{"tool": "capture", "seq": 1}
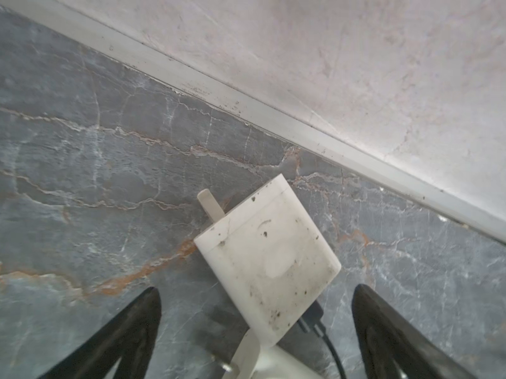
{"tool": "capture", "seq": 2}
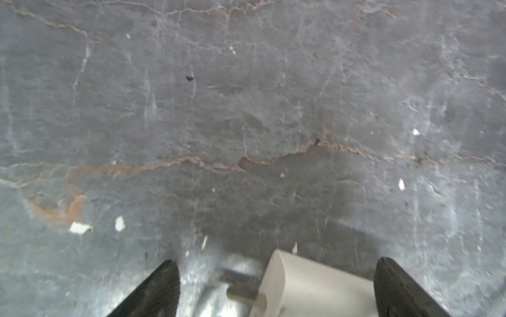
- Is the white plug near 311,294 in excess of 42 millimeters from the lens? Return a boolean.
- true
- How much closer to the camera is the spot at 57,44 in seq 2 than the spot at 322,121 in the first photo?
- 66 millimeters
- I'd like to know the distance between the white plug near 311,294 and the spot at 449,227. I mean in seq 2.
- 83 millimeters
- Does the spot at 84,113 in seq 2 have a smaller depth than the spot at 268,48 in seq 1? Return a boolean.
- true
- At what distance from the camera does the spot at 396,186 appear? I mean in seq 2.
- 113 millimeters
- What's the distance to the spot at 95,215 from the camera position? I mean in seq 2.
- 105 millimeters
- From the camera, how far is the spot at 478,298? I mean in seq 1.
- 171 millimeters
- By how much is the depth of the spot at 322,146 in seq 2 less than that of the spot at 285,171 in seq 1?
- 34 millimeters
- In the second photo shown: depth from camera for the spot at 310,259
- 114 millimeters
